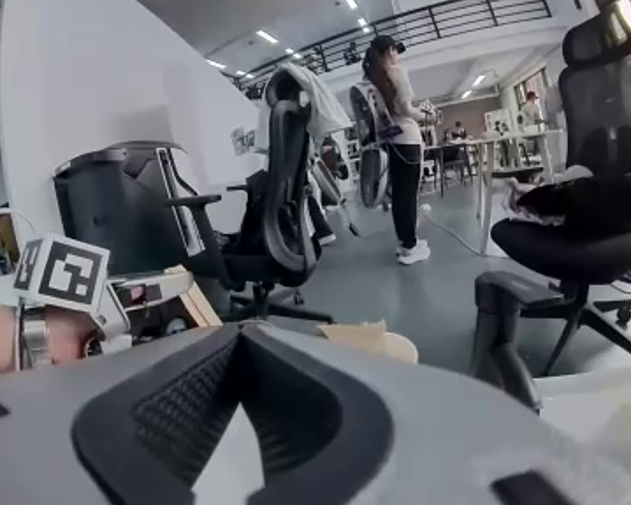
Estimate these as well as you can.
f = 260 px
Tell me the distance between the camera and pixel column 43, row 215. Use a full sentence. In camera coordinates, pixel column 43, row 215 has a depth of 2.9 feet.
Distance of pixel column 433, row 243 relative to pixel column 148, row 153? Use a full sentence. The real-world distance between pixel column 148, row 153 and pixel column 433, row 243 is approximately 7.1 feet.
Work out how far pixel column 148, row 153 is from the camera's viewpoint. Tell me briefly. Pixel column 148, row 153 is at a depth of 3.4 feet.
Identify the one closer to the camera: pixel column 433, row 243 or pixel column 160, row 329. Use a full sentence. Pixel column 433, row 243 and pixel column 160, row 329 differ in depth, and the closer of them is pixel column 160, row 329.
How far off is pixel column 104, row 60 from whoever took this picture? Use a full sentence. Pixel column 104, row 60 has a depth from the camera of 5.1 feet.
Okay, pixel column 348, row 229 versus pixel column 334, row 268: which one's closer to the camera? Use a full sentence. Looking at pixel column 348, row 229 and pixel column 334, row 268, what sits nearer the lens is pixel column 334, row 268.
